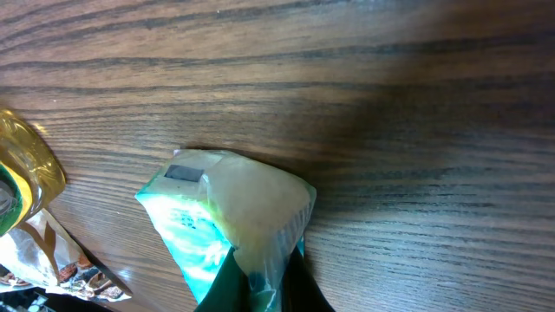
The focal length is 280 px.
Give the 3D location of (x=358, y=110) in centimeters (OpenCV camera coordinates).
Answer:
(1.9, -1.0, 6.4)

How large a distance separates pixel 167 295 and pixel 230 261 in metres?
0.187

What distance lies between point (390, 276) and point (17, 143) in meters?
0.173

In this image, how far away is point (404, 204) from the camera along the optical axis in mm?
75

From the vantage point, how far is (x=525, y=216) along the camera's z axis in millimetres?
64

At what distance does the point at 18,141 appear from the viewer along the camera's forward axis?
0.435 feet

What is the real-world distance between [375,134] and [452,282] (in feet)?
0.190

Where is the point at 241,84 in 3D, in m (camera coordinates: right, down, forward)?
(-0.009, -0.018, 0.072)

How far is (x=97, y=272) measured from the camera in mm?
247

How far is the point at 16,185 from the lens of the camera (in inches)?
5.21

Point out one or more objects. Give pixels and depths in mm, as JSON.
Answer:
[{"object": "brown wooden table", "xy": [390, 103], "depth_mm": 60}, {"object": "small green-and-white plastic packet", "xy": [230, 212], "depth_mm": 77}]

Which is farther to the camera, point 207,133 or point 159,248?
point 159,248

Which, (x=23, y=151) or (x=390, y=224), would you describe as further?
(x=23, y=151)

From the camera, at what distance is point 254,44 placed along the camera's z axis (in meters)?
0.064

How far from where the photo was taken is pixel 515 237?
68 mm

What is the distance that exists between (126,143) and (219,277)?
0.230 feet

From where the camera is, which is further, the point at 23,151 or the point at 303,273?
the point at 23,151

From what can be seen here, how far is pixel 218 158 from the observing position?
0.298 ft
